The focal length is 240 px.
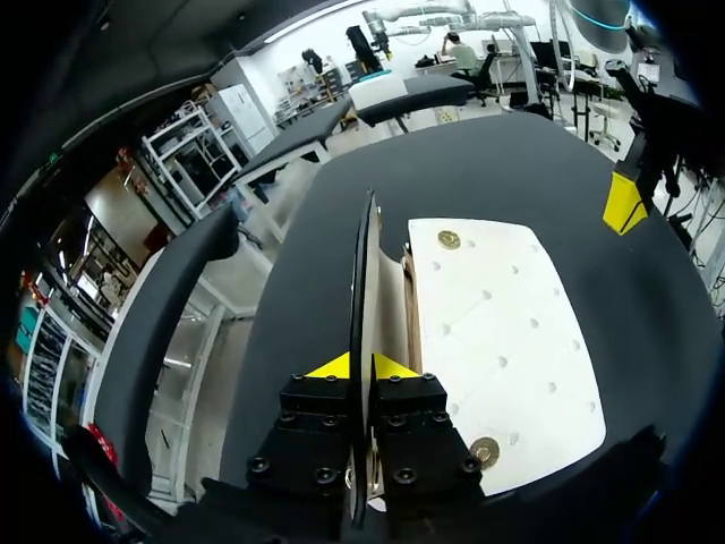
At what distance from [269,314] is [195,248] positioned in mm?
685

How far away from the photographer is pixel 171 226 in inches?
83.57

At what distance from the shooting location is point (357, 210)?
43.3cm

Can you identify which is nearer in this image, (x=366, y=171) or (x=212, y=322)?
(x=366, y=171)

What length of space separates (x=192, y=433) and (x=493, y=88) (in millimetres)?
6085

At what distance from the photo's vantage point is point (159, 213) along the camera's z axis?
6.426 feet

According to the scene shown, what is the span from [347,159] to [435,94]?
0.892 meters

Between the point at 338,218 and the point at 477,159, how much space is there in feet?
0.993

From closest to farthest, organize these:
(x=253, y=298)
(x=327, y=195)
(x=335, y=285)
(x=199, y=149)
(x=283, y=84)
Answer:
(x=335, y=285), (x=327, y=195), (x=253, y=298), (x=199, y=149), (x=283, y=84)

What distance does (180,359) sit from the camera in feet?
5.053

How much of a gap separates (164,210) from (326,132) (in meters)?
2.135

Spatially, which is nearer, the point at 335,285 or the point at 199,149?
the point at 335,285

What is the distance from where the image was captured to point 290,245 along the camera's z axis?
44.8 centimetres

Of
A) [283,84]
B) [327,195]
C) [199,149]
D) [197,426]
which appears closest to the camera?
[327,195]

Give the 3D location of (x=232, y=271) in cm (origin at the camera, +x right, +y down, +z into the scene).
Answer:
(-131.6, 1.5, 219.6)

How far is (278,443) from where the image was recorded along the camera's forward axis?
2.24 inches

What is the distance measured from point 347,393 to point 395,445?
28mm

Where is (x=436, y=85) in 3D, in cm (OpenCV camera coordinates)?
(46.4, -114.6, 111.4)

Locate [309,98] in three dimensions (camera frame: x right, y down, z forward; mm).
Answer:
(-1079, -3550, 3949)

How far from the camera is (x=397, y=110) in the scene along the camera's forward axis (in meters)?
1.161

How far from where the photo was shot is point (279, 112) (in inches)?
162.51

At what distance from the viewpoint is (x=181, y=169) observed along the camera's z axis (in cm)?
208.4
